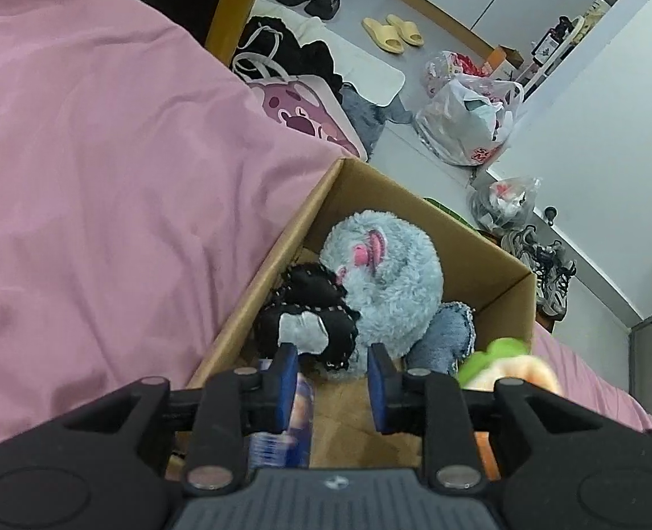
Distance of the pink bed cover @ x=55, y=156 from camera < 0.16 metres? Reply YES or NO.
NO
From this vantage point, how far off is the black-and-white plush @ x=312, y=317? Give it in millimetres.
About 209 millimetres
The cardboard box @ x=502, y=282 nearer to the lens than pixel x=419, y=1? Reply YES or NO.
YES
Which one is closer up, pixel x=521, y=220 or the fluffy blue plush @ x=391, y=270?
The fluffy blue plush @ x=391, y=270
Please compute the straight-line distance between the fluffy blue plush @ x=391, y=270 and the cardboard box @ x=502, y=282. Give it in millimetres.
About 90 millimetres
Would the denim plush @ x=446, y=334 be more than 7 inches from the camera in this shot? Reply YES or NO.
YES
